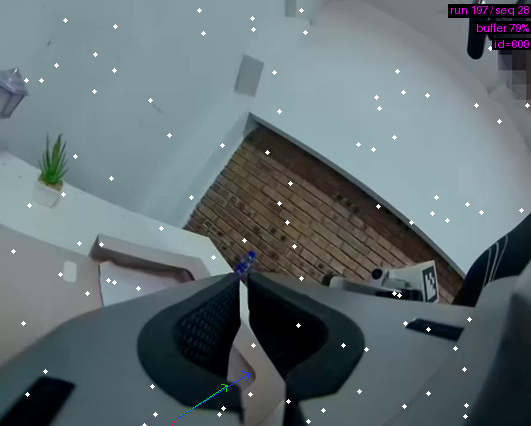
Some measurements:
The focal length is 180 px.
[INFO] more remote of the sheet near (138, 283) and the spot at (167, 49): The spot at (167, 49)
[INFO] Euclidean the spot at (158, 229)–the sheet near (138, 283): 24 cm
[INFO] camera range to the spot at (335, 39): 90 cm
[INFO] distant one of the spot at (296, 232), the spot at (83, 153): The spot at (296, 232)
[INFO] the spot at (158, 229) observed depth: 47 cm
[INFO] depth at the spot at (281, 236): 108 cm
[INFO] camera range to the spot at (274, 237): 108 cm
